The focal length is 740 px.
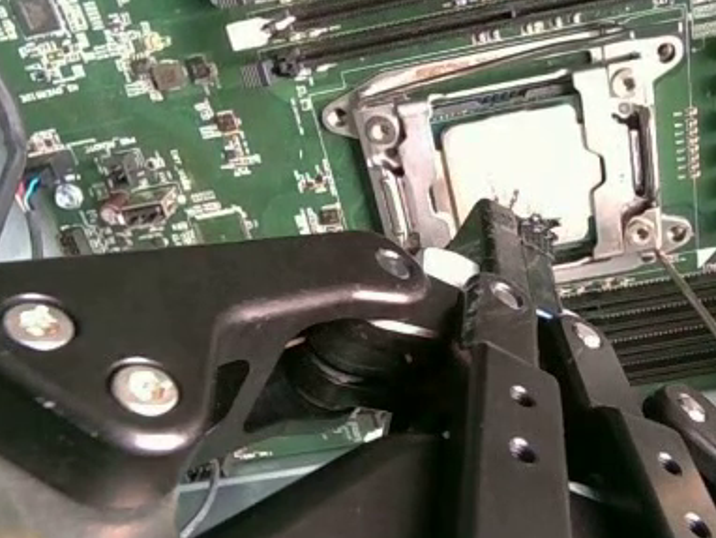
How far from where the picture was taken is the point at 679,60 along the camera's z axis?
0.199 meters

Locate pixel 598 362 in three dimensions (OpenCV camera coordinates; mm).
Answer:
(39, 15, 117)

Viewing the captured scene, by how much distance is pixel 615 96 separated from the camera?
0.200 meters

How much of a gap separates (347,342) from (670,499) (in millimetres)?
49

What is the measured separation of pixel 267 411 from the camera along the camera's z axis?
0.110 meters

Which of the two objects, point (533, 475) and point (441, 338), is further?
point (441, 338)

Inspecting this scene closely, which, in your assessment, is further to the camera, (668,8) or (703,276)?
(703,276)

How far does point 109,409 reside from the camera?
0.232ft

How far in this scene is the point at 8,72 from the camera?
0.224m

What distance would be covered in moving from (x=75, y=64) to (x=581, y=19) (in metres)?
0.142

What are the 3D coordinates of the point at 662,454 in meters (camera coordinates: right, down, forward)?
(0.040, 0.024, 0.092)

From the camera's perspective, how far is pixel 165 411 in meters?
0.073

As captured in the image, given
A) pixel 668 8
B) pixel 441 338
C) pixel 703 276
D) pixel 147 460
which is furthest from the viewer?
pixel 703 276

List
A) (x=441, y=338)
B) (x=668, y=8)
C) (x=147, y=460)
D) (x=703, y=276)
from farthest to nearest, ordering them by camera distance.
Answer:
1. (x=703, y=276)
2. (x=668, y=8)
3. (x=441, y=338)
4. (x=147, y=460)

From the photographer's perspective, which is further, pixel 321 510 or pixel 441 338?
pixel 441 338

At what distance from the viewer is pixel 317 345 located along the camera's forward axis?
0.359ft

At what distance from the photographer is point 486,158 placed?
8.30 inches

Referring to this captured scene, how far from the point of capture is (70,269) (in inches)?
3.37

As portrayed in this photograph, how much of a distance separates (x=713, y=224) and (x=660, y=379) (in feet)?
0.193

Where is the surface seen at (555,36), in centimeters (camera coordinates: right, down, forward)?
(5.4, -6.4, 20.0)

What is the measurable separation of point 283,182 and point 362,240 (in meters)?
0.119
